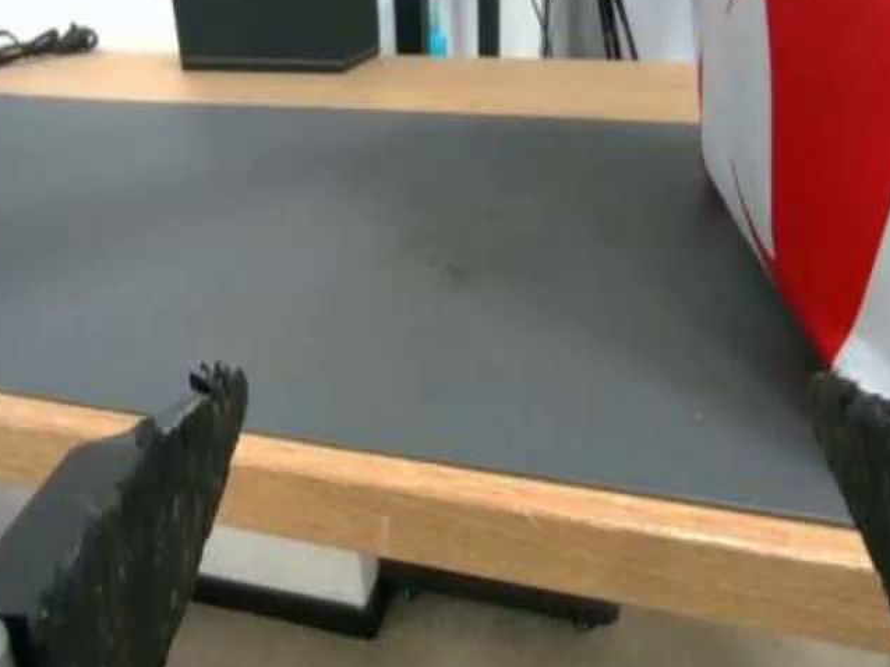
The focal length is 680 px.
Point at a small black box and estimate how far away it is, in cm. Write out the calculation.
Location: (258, 7)
Endpoints: (175, 7), (375, 7)
Apparent size = 375 - 175 = 200 px
Real size ≈ 22.3 cm
Depth = focal length * real size / apparent size = 680 * 22.3 / 200 = 75.8 cm
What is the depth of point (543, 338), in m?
0.29
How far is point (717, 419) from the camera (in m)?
0.25
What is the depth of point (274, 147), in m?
0.52
